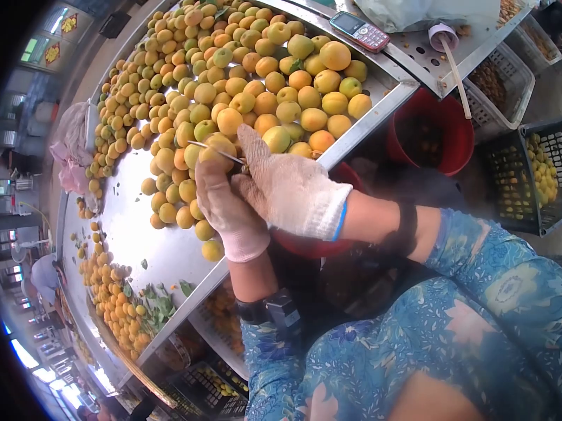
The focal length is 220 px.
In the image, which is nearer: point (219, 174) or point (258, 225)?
point (219, 174)

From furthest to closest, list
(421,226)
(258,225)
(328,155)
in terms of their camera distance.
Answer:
1. (328,155)
2. (258,225)
3. (421,226)

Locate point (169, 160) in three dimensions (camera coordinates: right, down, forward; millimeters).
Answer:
(-224, -97, 385)

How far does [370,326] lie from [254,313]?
15.2 centimetres

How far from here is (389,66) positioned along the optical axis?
0.263m

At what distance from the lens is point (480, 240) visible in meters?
0.163

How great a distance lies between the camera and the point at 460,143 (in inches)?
17.12

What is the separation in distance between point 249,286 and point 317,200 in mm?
136

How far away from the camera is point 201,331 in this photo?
64.1 cm

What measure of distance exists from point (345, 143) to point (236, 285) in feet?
0.802

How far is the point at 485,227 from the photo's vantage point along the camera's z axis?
6.53 inches

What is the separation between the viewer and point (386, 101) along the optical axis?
10.63 inches

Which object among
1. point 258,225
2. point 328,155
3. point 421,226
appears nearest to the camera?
point 421,226

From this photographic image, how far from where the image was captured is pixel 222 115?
0.320 metres

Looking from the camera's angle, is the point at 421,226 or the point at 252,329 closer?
the point at 421,226

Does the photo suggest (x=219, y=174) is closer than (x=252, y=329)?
Yes

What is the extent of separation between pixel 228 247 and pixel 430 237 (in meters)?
0.225

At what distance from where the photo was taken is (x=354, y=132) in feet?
0.945

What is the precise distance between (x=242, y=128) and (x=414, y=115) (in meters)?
0.625

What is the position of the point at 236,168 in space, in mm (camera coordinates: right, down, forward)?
(-52, -47, 244)

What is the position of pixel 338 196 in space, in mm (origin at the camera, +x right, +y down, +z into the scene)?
(58, -15, 213)

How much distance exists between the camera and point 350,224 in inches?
8.11

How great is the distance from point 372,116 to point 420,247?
0.200 metres
